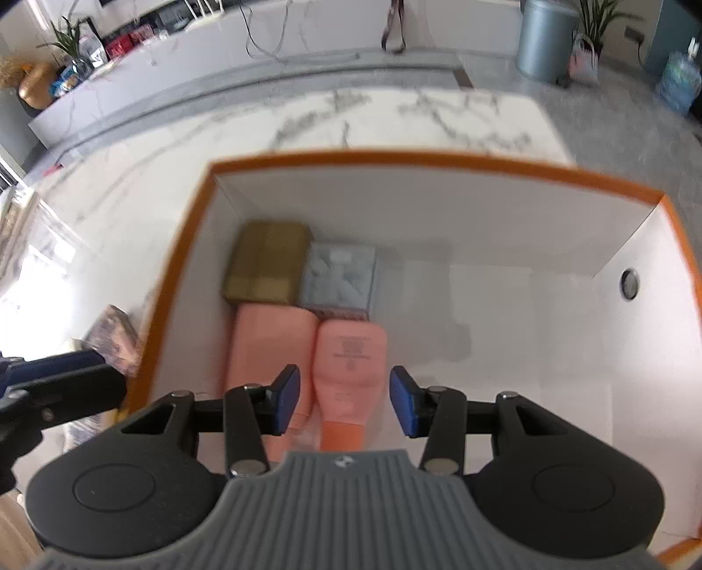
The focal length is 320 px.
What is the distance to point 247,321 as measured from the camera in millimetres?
197

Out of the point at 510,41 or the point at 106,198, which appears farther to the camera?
the point at 510,41

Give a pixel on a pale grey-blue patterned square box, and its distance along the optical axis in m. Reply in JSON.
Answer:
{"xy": [339, 276], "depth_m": 0.213}

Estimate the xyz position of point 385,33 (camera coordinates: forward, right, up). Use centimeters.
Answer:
(113.1, 18.1, 118.6)

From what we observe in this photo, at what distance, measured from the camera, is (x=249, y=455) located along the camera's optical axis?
6.0cm

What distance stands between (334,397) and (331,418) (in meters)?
0.012

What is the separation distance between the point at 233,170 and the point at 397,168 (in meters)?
0.096

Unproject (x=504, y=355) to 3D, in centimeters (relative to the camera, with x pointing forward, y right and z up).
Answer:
(21.8, 11.7, -4.3)

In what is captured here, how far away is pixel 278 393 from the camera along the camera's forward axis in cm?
10.3

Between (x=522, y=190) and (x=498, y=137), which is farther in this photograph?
(x=498, y=137)

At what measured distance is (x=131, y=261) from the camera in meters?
0.308

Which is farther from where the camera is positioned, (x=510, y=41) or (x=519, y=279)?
(x=510, y=41)

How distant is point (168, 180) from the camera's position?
1.171 feet

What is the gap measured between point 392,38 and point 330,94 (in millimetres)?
1204

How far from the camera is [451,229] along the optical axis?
0.216m

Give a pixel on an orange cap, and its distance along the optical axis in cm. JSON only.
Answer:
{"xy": [352, 369], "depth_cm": 18.4}

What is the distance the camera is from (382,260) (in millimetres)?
257

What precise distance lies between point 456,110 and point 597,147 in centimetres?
96.4

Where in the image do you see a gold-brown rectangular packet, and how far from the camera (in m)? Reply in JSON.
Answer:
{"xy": [267, 267], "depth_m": 0.206}

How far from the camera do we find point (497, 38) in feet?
3.443
